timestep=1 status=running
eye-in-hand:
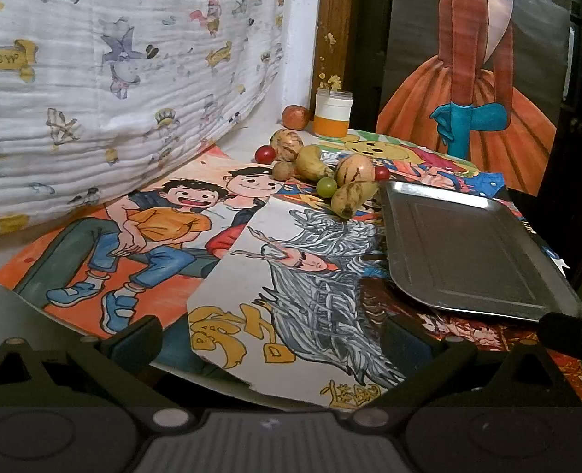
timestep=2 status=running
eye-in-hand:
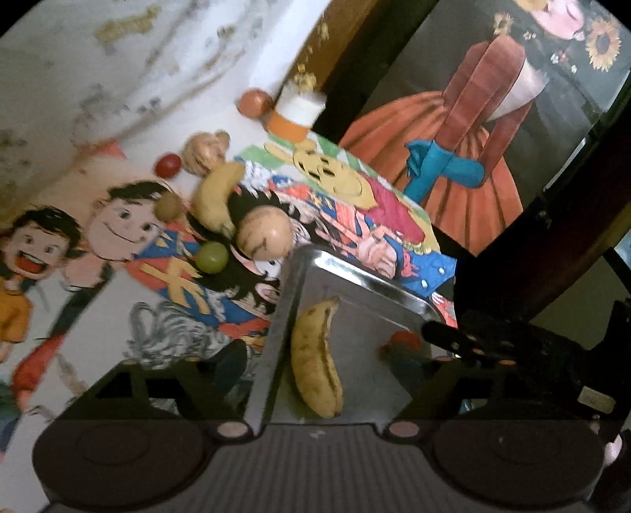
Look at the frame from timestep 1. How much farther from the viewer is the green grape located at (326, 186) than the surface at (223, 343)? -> 235 mm
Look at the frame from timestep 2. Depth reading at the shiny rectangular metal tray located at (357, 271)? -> 331 mm
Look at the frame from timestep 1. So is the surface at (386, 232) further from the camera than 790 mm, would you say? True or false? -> false
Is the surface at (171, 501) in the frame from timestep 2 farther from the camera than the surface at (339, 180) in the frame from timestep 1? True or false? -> false
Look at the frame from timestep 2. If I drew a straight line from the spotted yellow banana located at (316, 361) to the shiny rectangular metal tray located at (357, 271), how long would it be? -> 151 mm
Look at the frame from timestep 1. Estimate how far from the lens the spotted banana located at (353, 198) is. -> 364 mm
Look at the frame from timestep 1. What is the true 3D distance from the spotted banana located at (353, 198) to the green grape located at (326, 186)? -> 57 mm
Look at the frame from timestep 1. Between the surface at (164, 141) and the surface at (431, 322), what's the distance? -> 309 mm
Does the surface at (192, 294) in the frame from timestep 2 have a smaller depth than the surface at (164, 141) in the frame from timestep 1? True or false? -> true
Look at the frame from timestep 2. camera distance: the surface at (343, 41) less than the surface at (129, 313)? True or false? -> false
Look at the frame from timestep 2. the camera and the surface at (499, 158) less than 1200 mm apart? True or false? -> true
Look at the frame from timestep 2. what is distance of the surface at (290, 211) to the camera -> 366 mm
